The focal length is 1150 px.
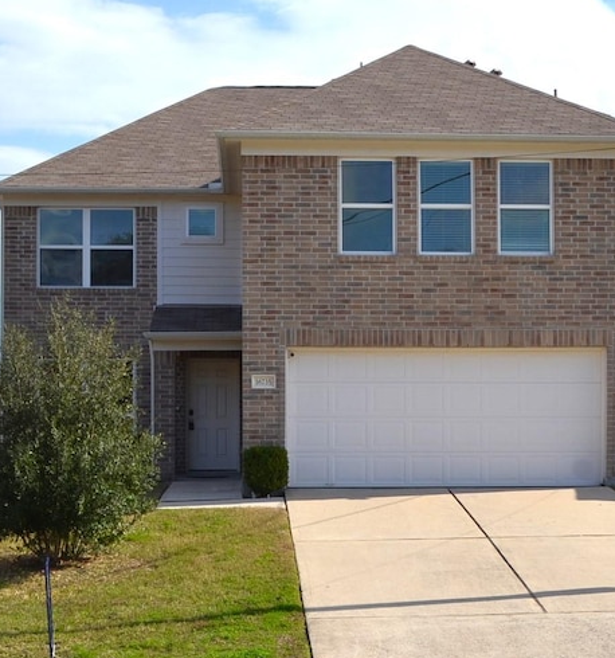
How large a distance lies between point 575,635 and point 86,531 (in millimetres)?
5310

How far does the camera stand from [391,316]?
17170mm

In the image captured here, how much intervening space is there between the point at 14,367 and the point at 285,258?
5381 mm

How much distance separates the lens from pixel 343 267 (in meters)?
17.2

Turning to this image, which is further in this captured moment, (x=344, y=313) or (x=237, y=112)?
(x=237, y=112)

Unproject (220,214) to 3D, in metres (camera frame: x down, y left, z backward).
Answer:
(-2.01, 1.52, -20.39)

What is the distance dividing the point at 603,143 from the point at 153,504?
8.72m

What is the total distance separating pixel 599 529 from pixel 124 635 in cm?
669

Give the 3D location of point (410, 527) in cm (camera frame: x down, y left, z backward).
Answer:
(251, -130, -1453)

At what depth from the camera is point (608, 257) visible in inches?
682

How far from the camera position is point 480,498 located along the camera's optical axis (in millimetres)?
16242

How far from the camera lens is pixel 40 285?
20360 millimetres

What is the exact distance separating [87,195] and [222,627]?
1145 centimetres

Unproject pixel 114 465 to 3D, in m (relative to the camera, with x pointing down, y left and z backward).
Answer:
(1.48, 2.09, -12.59)

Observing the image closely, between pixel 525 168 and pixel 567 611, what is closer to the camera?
pixel 567 611

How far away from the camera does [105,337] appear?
13.6 meters

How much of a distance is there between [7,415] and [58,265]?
8.06 metres

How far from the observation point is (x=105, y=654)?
9.69 metres

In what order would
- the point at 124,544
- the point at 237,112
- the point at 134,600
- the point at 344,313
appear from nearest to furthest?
1. the point at 134,600
2. the point at 124,544
3. the point at 344,313
4. the point at 237,112

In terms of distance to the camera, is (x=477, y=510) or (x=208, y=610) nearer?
(x=208, y=610)

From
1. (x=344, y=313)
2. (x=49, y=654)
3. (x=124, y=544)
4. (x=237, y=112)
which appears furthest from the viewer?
(x=237, y=112)

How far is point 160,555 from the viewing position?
13160 millimetres

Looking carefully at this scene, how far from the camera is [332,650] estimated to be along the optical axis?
32.6 feet
